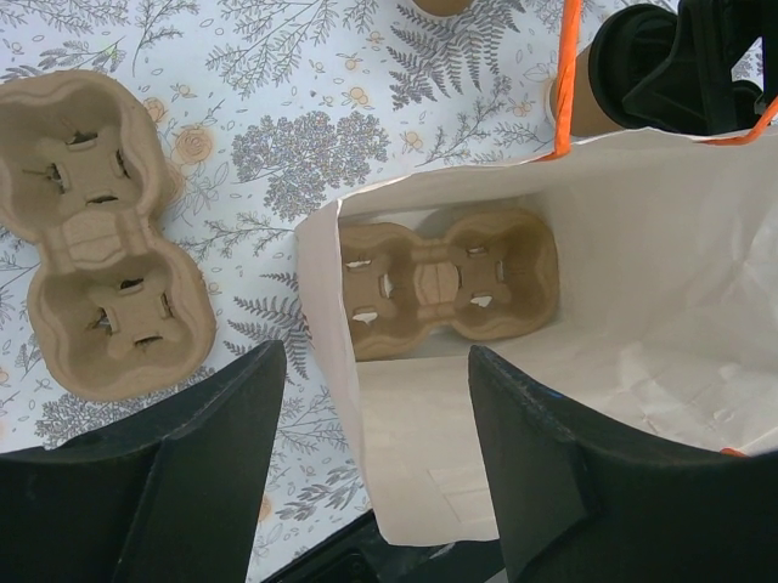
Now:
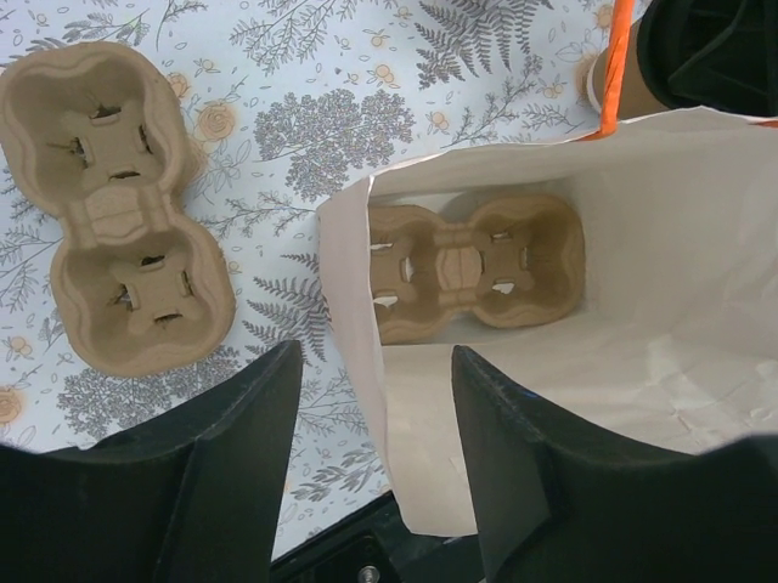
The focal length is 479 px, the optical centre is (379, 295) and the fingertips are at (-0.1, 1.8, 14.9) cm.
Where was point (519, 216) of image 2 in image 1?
[494, 231]
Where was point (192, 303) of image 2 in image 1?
[172, 324]
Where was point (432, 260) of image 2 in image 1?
[410, 276]
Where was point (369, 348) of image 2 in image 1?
[345, 364]
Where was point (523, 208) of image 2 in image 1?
[497, 223]
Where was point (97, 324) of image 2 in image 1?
[76, 349]
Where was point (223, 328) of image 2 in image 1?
[203, 349]
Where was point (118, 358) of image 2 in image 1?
[97, 383]
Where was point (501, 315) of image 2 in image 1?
[479, 327]
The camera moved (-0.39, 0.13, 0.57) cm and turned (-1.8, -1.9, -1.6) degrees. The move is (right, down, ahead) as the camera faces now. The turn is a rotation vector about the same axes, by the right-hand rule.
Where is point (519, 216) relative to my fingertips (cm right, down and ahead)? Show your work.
Same point in image 1: (494, 231)
Lens distortion: small
Without the rotation = (494, 231) rotated by (1.8, 1.9, 1.6) degrees = (514, 219)
Disparity in x = 514 - 519 = -5 px, too small to triangulate
Depth ≈ 37.8 cm
Right of the camera = (x - centre x) * depth / focal length = (519 - 379) * 37.8 / 479 = 11.0 cm
Down from the camera = (y - centre y) * depth / focal length = (216 - 295) * 37.8 / 479 = -6.2 cm
From the fingertips = (right, down, depth) - fingertips = (11.0, -6.2, 37.8) - (-0.1, 1.8, 14.9) = (11.1, -8.0, 22.9) cm
Between the fingers? no
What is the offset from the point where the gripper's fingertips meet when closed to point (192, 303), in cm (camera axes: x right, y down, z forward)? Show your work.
Same point in image 1: (172, 324)
Lens distortion: small
Without the rotation = (172, 324) rotated by (1.8, 1.9, 1.6) degrees = (190, 303)
Disparity in x = 190 - 192 = -2 px, too small to triangulate
Depth ≈ 35.8 cm
Right of the camera ≈ -14.1 cm
Down from the camera ≈ 0.5 cm
From the fingertips = (right, down, depth) - fingertips = (-14.1, 0.5, 35.8) - (-0.1, 1.8, 14.9) = (-14.0, -1.3, 20.9) cm
Between the fingers? no
